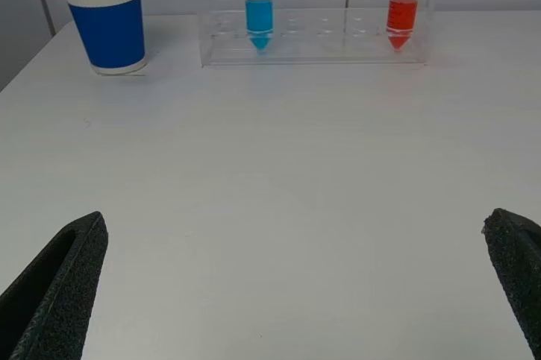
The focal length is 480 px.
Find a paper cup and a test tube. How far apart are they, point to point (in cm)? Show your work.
Paper cup: pixel (104, 1), depth ~ 46.6 cm
Test tube: pixel (254, 14), depth ~ 50.5 cm
Gap in the image plane ~ 14.5 cm
Depth gap = 50.5 - 46.6 = 3.9 cm
Total distance = sqrt(gap in the image plane**2 + depth gap**2) = sqrt(14.5**2 + 3.9**2) = 15.0 cm
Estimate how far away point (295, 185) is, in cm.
36.6
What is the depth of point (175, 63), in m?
0.537
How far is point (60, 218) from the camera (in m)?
0.343
